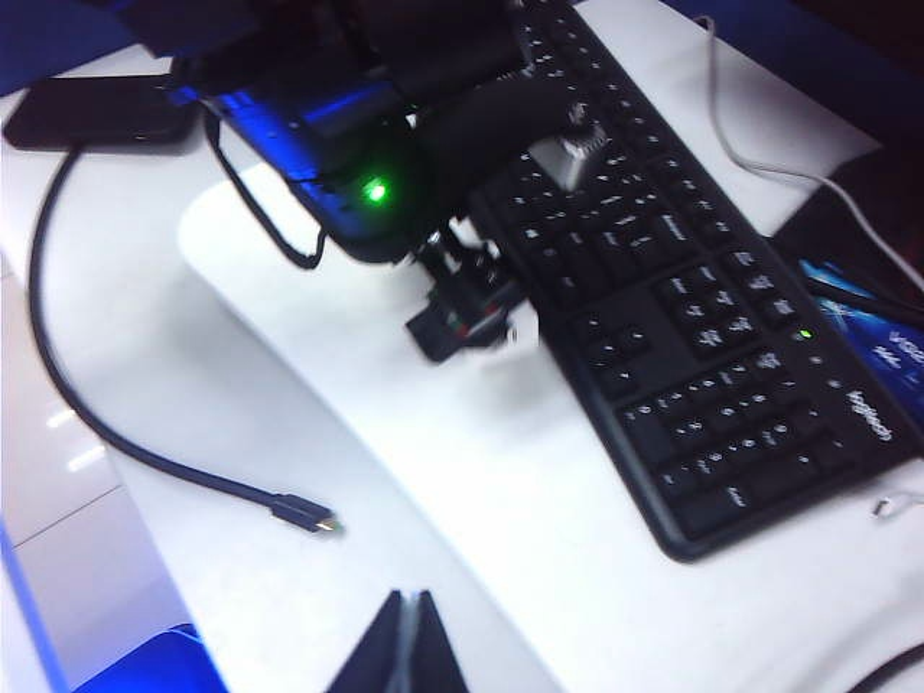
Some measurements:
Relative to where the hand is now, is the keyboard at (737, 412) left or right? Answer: Right.
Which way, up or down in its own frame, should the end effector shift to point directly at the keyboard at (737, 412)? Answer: Down.
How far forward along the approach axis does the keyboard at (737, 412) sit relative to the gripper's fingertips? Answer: 22.6 cm.
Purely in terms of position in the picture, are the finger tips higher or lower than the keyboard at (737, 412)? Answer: Lower.
